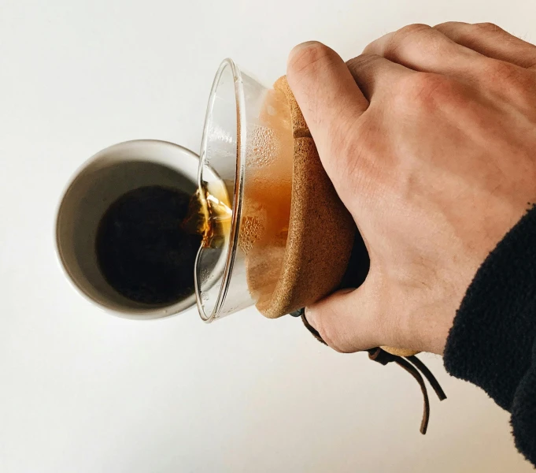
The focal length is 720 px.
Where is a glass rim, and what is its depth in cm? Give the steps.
Position in the image: (237, 183)
Opposite edges: (216, 318), (232, 60)
Size in the image = sqrt((232 - 216)**2 + (318 - 60)**2) = 258 px
Real size ~ 9.7 cm
Distance from the camera = focal length * real size / size in the image = 720 * 9.7 / 258 = 27.1 cm
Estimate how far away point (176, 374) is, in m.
0.410
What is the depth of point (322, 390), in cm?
41.9
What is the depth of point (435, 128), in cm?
25.4
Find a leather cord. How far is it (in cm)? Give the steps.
Position in the image: (404, 364)
Opposite edges: (297, 310), (443, 399)
Size in the image = sqrt((443 - 297)**2 + (399 - 310)**2) = 171 px
Real size ~ 8.3 cm
Distance from the camera = focal length * real size / size in the image = 720 * 8.3 / 171 = 34.9 cm
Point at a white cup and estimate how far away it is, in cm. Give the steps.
Position in the image: (98, 199)
Opposite edges: (89, 297), (142, 139)
Size in the image = sqrt((142 - 89)**2 + (297 - 139)**2) = 167 px
Real size ~ 8.5 cm
Distance from the camera = focal length * real size / size in the image = 720 * 8.5 / 167 = 36.6 cm
